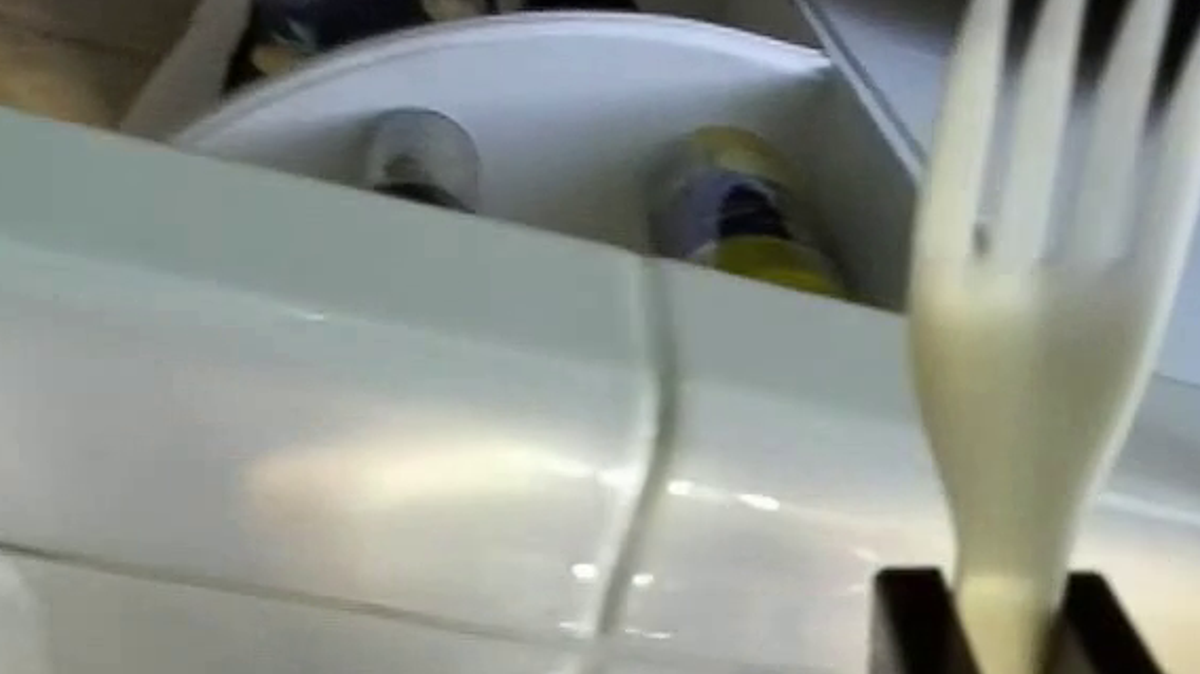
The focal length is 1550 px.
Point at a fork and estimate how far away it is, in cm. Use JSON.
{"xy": [1038, 303], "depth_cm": 16.3}
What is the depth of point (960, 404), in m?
0.167
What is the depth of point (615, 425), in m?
0.259
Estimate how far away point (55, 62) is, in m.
1.134
